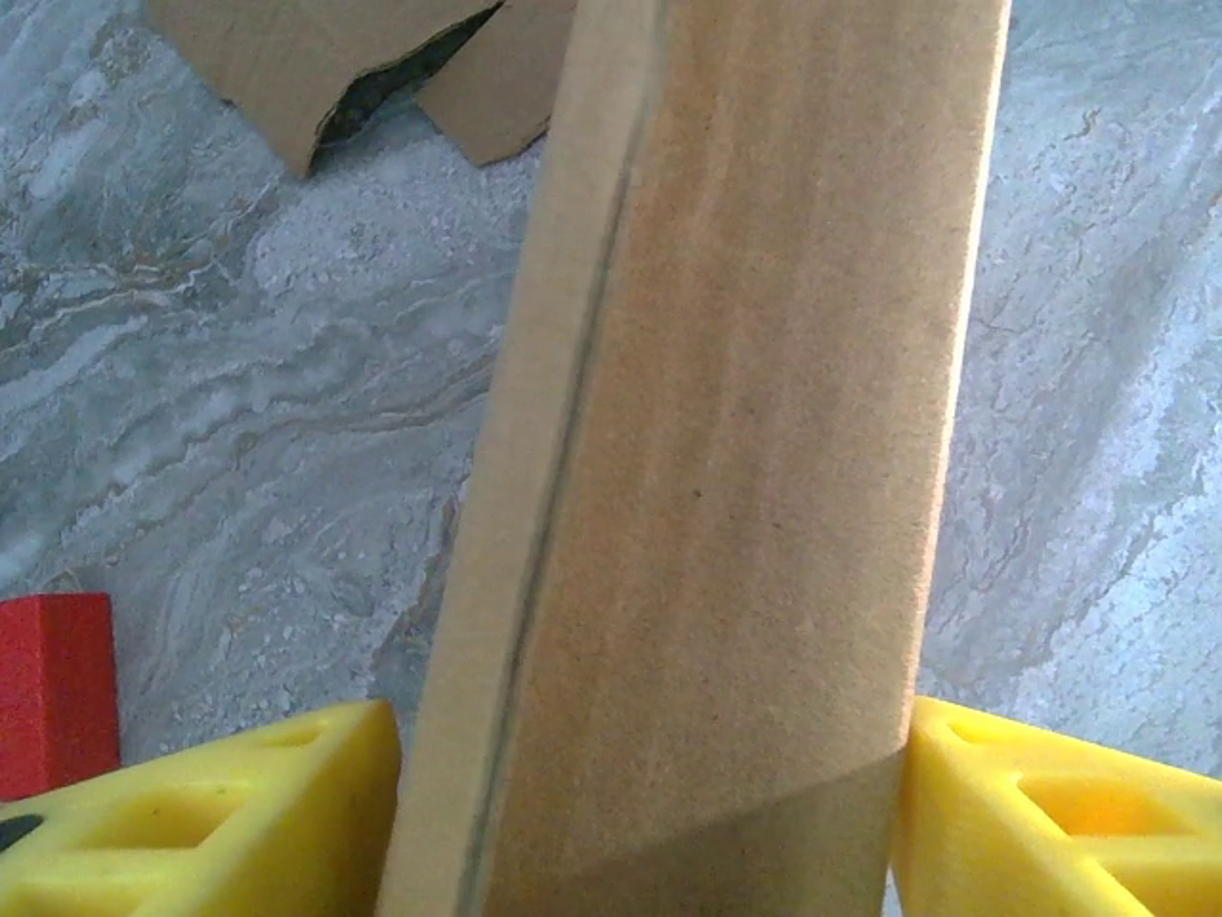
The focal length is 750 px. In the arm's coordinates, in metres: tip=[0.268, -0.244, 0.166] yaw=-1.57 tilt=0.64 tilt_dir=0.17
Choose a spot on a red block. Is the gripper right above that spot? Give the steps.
Red block: at (58, 644)
Going straight down, the gripper lands at: (630, 741)
Gap right in the picture: about -0.200 m
Gap up in the picture: about 0.003 m
Picture right, in the arm's axes = (cos(yaw), sin(yaw)) = (cos(-1.57), sin(-1.57)) = (0.001, -1.000)
Picture up, in the arm's axes = (-sin(yaw), cos(yaw)) = (1.000, 0.001)
Move = gap right * picture right + gap up * picture up = -0.200 * (0.001, -1.000) + 0.003 * (1.000, 0.001) = (0.003, 0.200) m
Goal = tip + move = (0.268, -0.244) + (0.003, 0.200) = (0.271, -0.044) m
Distance to move = sqrt(0.003^2 + 0.200^2) = 0.200 m
Lined up (within 0.02 m)? 0.200 >= 0.02, so no
